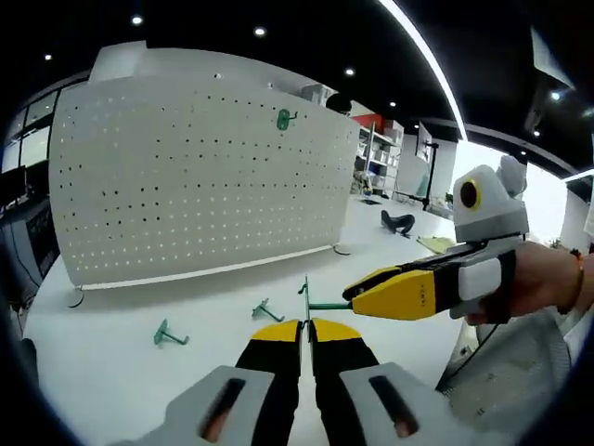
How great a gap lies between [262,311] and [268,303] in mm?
25

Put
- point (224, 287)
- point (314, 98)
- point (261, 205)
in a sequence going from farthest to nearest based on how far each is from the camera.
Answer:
point (314, 98)
point (261, 205)
point (224, 287)

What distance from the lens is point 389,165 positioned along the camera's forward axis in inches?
165.64

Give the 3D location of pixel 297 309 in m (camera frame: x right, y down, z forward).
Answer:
(-0.007, 0.141, 0.316)

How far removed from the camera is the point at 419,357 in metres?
0.217

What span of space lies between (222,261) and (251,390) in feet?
1.209

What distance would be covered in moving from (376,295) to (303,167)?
36.7 centimetres

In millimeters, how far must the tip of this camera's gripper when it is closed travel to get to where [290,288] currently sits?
257

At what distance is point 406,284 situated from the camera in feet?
0.306

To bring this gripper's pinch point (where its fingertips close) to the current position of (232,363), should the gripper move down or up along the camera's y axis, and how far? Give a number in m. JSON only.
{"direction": "down", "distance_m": 0.121}

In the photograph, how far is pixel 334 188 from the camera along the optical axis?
1.666 ft

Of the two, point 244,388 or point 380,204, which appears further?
point 380,204

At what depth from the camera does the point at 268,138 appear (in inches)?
13.71

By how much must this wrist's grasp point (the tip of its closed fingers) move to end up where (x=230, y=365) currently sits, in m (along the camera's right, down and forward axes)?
(-0.086, 0.122, 0.066)

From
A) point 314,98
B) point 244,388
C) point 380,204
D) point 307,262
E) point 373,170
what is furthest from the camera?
point 373,170

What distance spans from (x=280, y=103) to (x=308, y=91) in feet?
9.591

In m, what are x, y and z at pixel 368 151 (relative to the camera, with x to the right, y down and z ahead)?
(1.271, -1.446, 3.420)

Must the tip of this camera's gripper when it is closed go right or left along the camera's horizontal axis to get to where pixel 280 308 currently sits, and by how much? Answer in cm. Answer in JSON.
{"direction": "left", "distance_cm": 3.3}

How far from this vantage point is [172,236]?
0.298 metres

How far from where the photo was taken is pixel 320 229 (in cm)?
52.8

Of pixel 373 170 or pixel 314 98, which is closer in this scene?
pixel 314 98

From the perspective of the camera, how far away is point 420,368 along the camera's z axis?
0.641ft

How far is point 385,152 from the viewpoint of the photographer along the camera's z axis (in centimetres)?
389.6

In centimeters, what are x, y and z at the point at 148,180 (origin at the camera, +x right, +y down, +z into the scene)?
(-24.8, -7.6, 24.2)

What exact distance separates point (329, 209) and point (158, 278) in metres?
0.446

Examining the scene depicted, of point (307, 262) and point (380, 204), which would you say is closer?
point (307, 262)

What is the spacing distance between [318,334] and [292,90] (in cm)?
351.5
